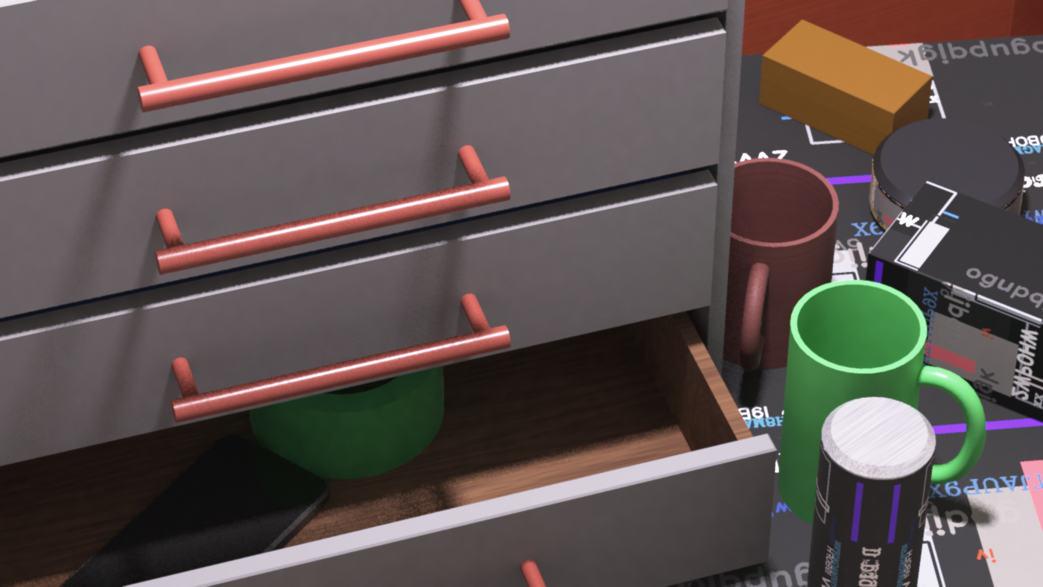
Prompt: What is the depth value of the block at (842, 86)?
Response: About 1.78 m.

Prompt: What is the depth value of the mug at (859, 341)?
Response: About 1.57 m.

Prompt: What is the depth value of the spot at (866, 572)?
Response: About 1.47 m.

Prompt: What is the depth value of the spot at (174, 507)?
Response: About 1.56 m.

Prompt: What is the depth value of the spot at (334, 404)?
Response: About 1.56 m.

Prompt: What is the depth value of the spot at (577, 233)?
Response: About 1.49 m.

